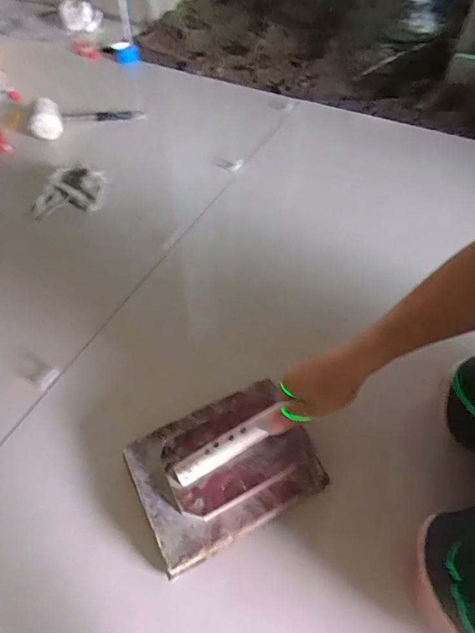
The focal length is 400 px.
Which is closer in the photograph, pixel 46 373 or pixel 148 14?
pixel 46 373

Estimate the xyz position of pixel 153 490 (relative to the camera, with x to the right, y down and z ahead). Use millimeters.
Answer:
(-100, 207, 470)

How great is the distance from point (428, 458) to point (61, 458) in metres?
0.52

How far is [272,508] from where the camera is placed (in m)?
0.47

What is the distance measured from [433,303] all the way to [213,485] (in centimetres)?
31.6

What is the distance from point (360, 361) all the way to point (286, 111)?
1.08 metres

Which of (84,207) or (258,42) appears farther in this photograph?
(258,42)

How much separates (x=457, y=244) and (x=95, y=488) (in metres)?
1.05

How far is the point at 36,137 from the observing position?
39.50 inches

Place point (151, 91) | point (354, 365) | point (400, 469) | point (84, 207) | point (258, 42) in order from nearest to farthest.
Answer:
point (354, 365) < point (400, 469) < point (84, 207) < point (151, 91) < point (258, 42)

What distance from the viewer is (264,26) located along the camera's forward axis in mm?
1524

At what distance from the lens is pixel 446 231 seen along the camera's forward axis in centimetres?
105.2

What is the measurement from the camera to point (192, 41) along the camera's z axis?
1.55 metres

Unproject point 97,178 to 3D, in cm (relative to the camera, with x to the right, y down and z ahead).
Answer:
(-28.6, -28.1, 80.7)

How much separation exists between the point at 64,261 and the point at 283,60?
1.13 meters

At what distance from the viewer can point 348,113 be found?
4.196ft

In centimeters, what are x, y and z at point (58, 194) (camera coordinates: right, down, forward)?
(-37.2, -25.4, 82.3)

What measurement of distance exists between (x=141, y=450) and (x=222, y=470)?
0.350 ft

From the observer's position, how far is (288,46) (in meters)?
1.39

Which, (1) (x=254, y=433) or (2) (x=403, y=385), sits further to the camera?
(2) (x=403, y=385)

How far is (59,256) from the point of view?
0.79 meters

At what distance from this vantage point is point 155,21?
1536mm

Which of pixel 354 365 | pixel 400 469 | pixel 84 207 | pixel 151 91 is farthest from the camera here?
pixel 151 91
